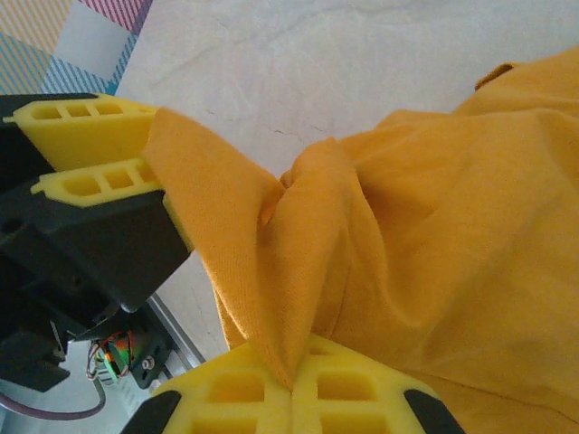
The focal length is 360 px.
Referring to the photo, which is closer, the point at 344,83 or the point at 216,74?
the point at 344,83

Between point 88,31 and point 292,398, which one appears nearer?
point 292,398

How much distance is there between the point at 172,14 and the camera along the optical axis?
0.479m

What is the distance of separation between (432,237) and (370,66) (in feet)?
0.636

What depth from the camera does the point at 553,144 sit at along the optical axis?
143mm

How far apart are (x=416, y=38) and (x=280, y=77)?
0.130 meters

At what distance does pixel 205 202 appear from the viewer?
9.2cm

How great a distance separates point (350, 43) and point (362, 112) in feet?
0.216

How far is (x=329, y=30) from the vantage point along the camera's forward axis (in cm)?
31.7

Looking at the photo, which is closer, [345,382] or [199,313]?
[345,382]

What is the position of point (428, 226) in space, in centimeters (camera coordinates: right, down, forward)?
(6.0, 0.3, 14.9)

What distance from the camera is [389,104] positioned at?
10.75 inches

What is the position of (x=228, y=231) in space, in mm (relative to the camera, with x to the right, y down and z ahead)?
(-14, 3, 86)

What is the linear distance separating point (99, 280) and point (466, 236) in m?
0.131

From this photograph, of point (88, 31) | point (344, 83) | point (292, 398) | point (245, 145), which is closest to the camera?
point (292, 398)

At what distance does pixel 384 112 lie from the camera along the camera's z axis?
0.275 metres

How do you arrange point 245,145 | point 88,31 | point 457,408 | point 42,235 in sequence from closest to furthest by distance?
point 42,235, point 457,408, point 245,145, point 88,31

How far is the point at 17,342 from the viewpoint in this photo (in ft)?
0.353

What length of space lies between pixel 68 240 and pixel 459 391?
181 mm

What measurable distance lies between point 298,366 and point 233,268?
0.96 inches

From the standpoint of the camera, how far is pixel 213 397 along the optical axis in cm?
6.5

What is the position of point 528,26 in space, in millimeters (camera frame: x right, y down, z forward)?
(155, -122, 224)

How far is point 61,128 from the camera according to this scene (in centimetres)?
14.4
